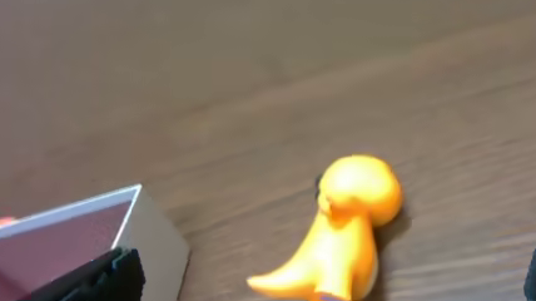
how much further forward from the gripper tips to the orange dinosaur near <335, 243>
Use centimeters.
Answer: 14.5 cm
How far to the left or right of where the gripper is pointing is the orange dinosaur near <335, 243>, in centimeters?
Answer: right 0.4 cm
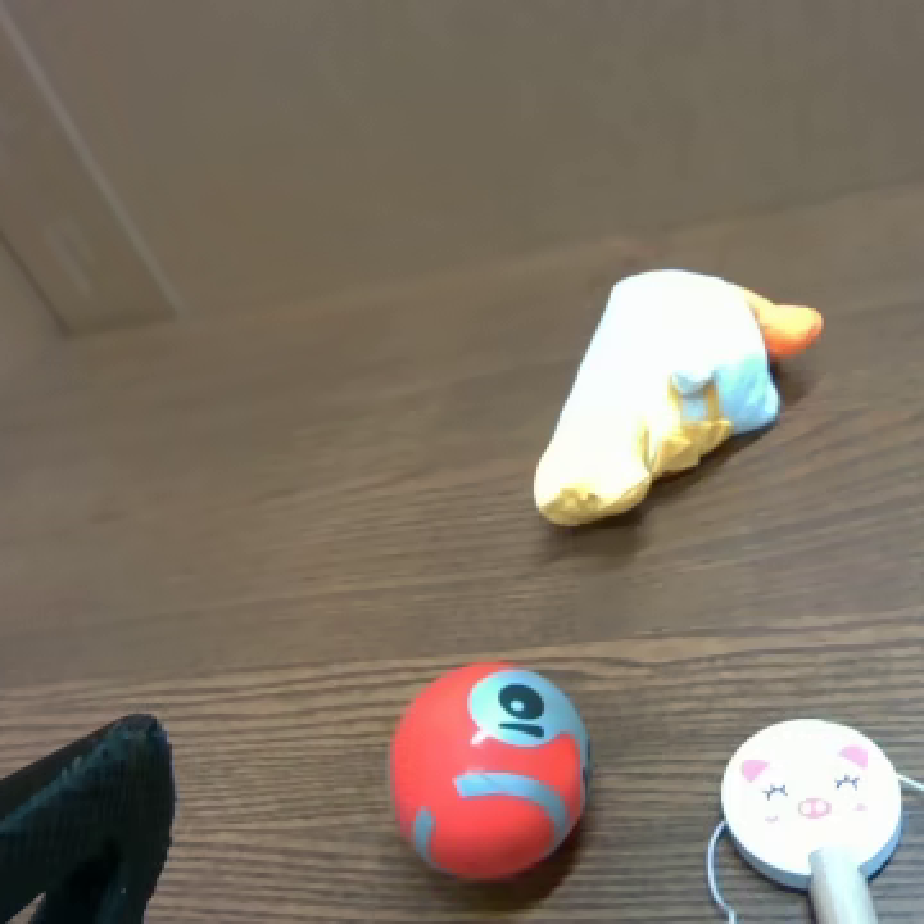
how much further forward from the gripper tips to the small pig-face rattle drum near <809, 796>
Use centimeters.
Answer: 10.0 cm
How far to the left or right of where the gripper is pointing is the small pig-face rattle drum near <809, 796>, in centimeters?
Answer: right 6.5 cm
